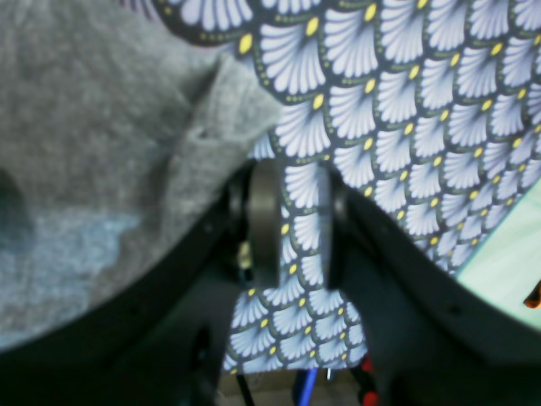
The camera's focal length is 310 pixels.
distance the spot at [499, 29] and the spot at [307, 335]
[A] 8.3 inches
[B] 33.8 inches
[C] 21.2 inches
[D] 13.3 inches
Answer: [A]
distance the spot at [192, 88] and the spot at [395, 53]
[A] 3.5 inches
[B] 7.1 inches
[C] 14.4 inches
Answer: [A]
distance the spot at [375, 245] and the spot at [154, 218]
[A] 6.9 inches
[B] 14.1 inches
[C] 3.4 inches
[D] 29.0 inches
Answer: [C]
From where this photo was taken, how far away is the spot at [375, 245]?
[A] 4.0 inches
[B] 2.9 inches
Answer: [B]
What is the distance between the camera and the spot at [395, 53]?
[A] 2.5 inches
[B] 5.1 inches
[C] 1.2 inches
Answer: [B]
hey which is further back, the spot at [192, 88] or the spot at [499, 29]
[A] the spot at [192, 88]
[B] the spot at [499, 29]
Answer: [B]
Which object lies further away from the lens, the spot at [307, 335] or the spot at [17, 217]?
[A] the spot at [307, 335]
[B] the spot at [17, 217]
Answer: [A]
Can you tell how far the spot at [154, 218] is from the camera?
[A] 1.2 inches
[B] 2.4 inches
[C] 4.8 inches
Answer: [C]
